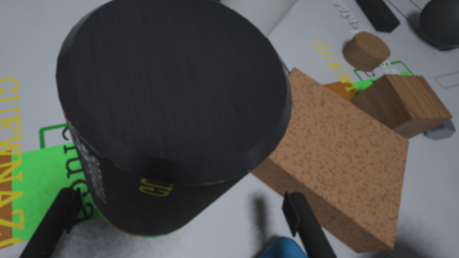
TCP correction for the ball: right by 11.5 inches, up by 2.3 inches
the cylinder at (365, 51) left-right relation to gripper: right
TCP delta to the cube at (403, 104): right by 6.4 inches, up by 0.5 inches, forward by 3.1 inches
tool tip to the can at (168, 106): 3.1 inches
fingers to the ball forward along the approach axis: 7.9 inches
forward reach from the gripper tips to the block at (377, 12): 9.1 inches
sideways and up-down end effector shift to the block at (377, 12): right by 9.0 inches, up by 2.5 inches
